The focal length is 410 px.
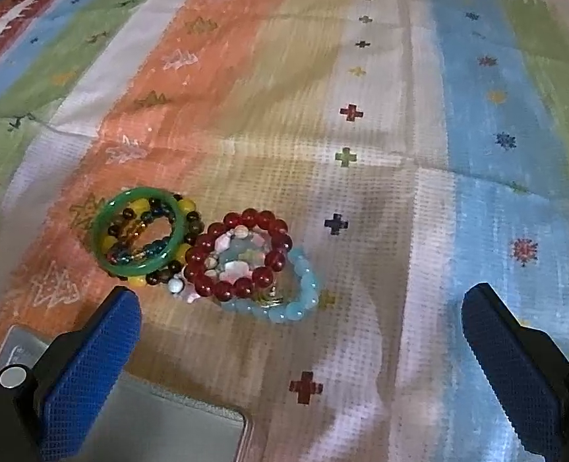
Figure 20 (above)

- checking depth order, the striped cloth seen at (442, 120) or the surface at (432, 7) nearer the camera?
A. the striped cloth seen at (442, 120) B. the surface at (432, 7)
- A
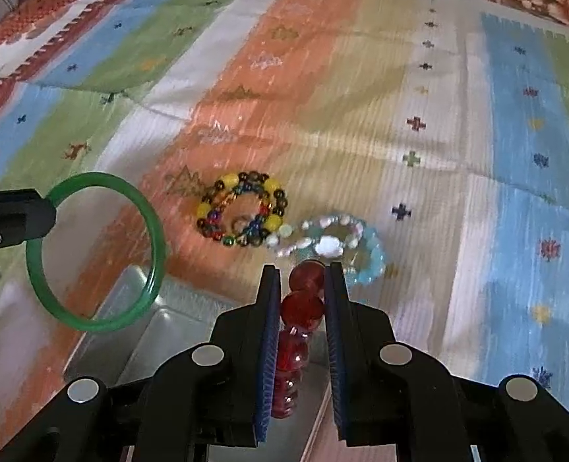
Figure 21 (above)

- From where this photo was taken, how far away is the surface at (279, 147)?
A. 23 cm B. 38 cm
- B
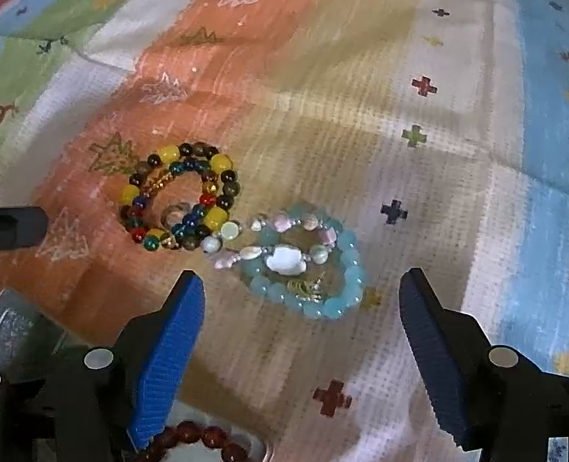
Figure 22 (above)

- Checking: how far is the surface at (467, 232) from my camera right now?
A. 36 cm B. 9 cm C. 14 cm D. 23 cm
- D
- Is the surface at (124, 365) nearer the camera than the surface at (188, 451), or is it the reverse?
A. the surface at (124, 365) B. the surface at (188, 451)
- A
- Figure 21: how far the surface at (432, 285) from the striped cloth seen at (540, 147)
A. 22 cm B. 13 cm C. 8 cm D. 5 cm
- A
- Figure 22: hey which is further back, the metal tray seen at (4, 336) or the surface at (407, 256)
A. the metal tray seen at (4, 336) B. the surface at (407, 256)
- B
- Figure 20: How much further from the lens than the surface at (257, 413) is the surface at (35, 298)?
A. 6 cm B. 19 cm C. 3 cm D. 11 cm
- C
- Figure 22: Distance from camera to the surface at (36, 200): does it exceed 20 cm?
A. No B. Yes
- B
